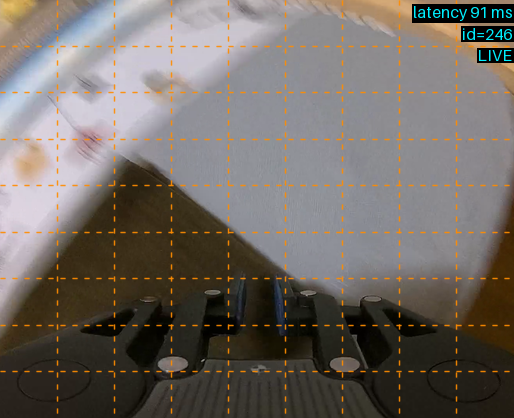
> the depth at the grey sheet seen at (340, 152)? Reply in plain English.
About 9.7 inches.
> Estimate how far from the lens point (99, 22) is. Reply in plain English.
Roughly 23.6 inches from the viewpoint.
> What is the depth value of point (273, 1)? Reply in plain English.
About 17.3 inches from the camera.
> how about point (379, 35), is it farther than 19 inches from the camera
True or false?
false
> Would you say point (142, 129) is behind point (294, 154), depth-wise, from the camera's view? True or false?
true
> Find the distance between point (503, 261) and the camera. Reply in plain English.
About 6.5 inches.
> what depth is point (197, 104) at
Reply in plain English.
The depth is 12.7 inches.
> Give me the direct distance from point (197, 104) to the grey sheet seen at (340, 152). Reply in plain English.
About 7.0 inches.
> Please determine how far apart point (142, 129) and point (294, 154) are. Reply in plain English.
I'd say 7.5 inches.
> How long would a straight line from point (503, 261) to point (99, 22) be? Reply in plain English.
approx 37.2 inches
